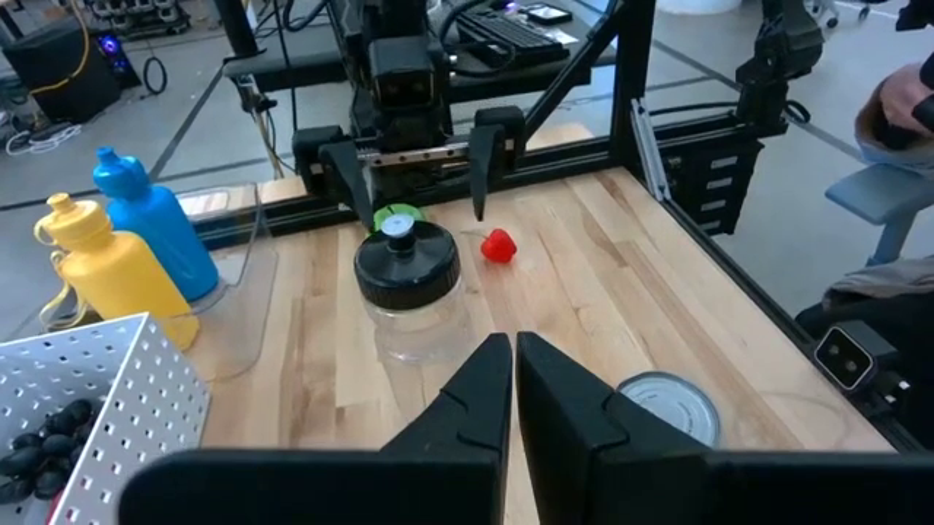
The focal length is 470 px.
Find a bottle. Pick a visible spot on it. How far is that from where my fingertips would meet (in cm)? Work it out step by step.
Where the fingertips would meet: pixel (514, 349), depth: about 11.0 cm
Bottle: pixel (143, 209), depth: about 50.7 cm
Forward = object depth - fingertip depth = 50.7 - 11.0 = 39.7 cm
Right of the fingertips: about -36.5 cm
Down from the fingertips: about -8.1 cm
Distance = sqrt(forward^2 + right^2 + down^2) = sqrt(39.7^2 + (-36.5)^2 + (-8.1)^2) = 54.5 cm
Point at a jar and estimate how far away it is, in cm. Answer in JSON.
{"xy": [406, 263], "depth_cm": 28.4}
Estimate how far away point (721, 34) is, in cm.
366.0
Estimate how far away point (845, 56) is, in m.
3.001
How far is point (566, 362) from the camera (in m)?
0.088
